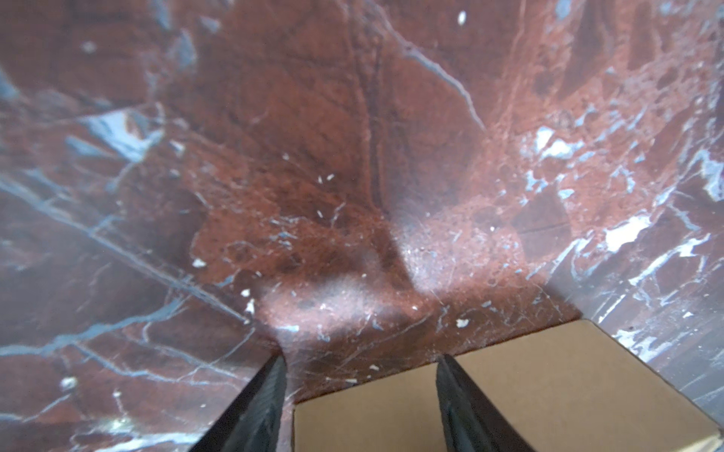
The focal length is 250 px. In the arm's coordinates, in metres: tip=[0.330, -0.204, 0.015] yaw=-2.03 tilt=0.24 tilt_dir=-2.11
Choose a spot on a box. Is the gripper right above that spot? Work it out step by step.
Box: at (549, 391)
Spot straight below the gripper: (353, 349)
Offset right in the image: about 0.076 m
Offset up in the image: about -0.017 m
Image right, in the arm's axes = (cos(yaw), sin(yaw)) = (cos(-2.03), sin(-2.03)) = (-0.443, -0.896)
Image up, in the arm's axes = (-sin(yaw), cos(yaw)) = (0.896, -0.443)
Move = offset right * image right + offset up * image up = 0.076 * (-0.443, -0.896) + (-0.017) * (0.896, -0.443) = (-0.049, -0.061) m
Goal = tip + move = (0.330, -0.204) + (-0.049, -0.061) = (0.281, -0.265) m
Distance to move = sqrt((-0.049)^2 + (-0.061)^2) = 0.078 m
Lined up (within 0.02 m)? 0.078 >= 0.02, so no
